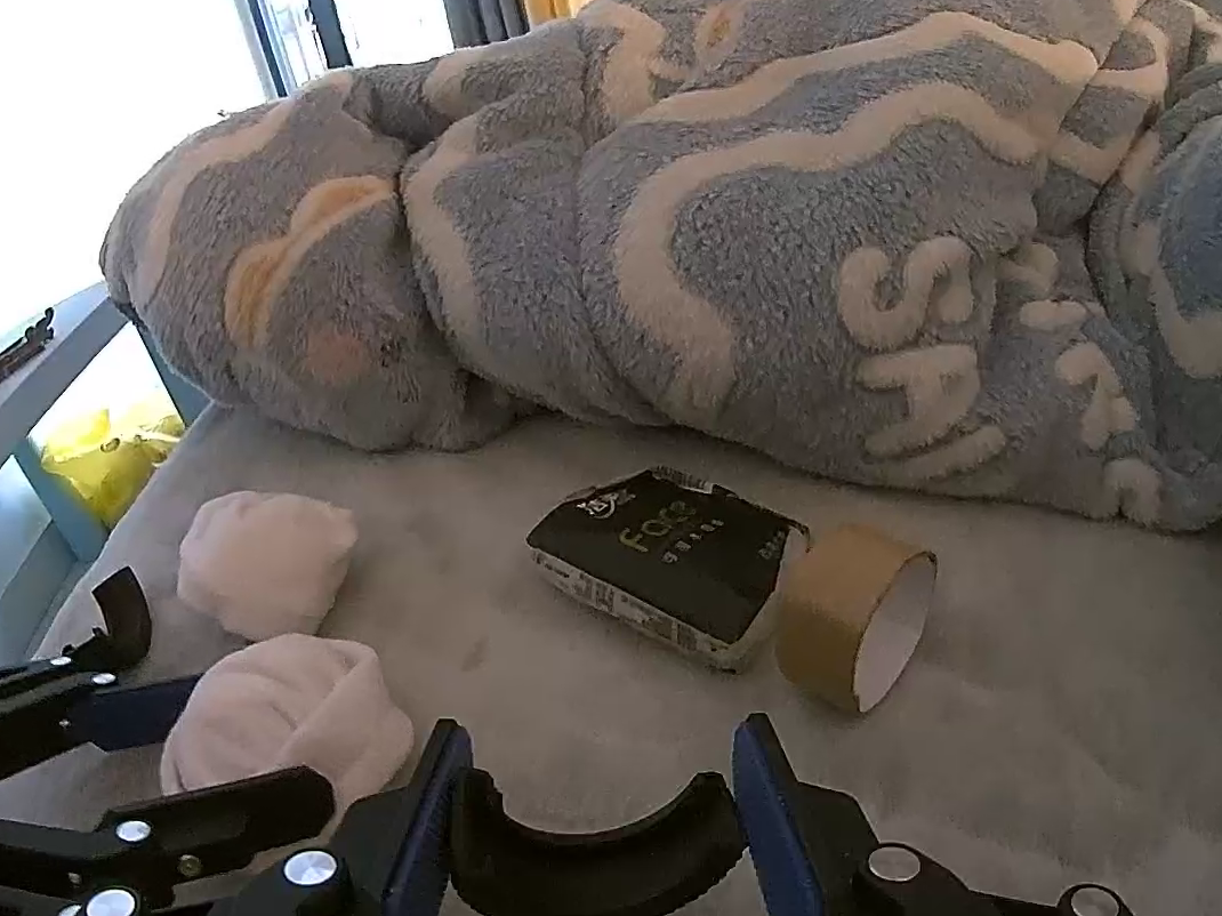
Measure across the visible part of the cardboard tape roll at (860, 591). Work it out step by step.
True span ≈ 4.1 cm
Opposite edges: (815, 694), (883, 533)
Apparent span = √((883 − 815)² + (694 − 533)²) = 175 px
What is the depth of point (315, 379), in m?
0.244
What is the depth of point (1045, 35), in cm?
17.8
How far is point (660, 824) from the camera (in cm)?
11.4
